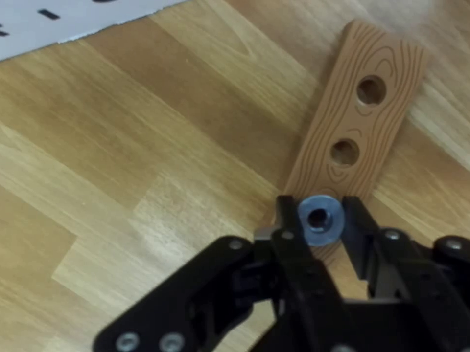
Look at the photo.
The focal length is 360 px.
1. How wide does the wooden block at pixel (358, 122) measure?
About 1.6 inches.
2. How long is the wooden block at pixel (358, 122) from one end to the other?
About 3.1 inches, I think.
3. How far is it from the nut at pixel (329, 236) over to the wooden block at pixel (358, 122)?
Straight line: 2.2 inches.
